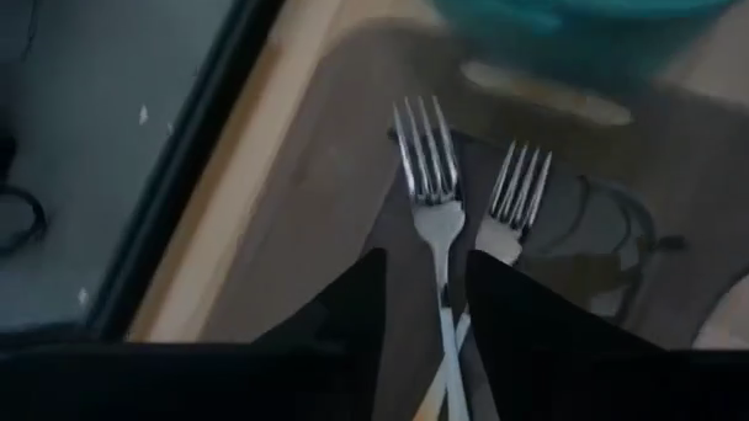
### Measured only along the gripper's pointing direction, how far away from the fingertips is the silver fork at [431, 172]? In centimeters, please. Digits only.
9.7

